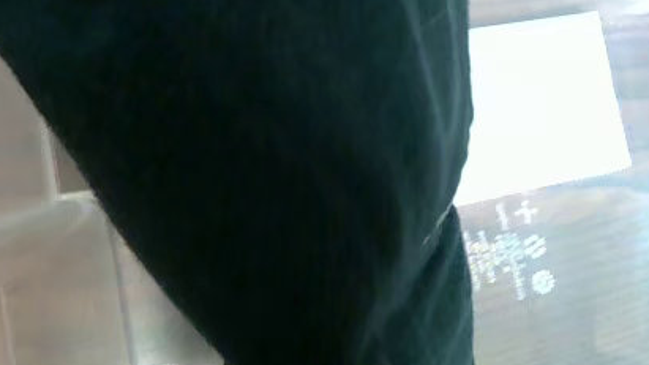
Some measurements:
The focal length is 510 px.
Measured from the camera, the surface at column 56, row 332 is 0.176 metres away.
The camera's distance to the surface at column 291, row 348 comes out to 0.073 metres.
From where the picture was taken, the surface at column 608, row 214 is about 0.231 metres away.
The surface at column 504, row 13 has a depth from the camera of 0.219 metres.
The camera is separated from the surface at column 564, row 21 by 0.227 metres.
The depth of the surface at column 586, row 354 is 0.228 metres.
